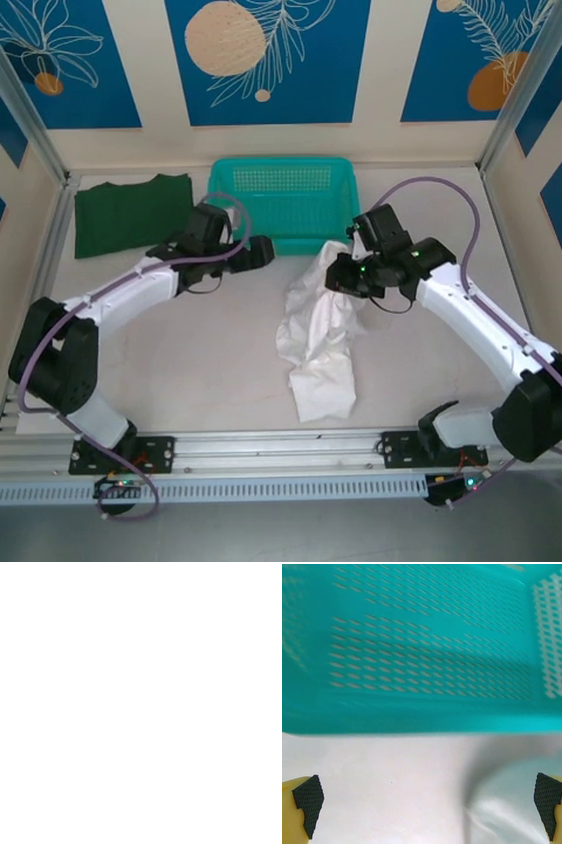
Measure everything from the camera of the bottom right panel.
On which side, left or right, of the fingers is the teal basket at pixel column 412, row 647?
Left
How far ahead, along the approach direction, is the teal basket at pixel column 412, row 647 from the gripper fingers?
0.182 m
